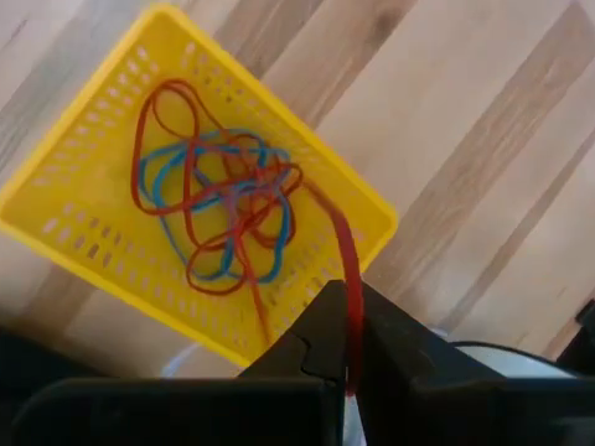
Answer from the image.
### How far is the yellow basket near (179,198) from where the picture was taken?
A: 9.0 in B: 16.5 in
A

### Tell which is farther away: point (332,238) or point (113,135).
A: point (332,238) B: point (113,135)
A

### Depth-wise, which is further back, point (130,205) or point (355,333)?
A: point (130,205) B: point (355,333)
A

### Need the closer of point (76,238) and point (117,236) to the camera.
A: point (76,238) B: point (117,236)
A

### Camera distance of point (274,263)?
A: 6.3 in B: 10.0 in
B

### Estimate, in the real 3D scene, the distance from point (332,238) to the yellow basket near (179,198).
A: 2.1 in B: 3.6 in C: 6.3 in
B

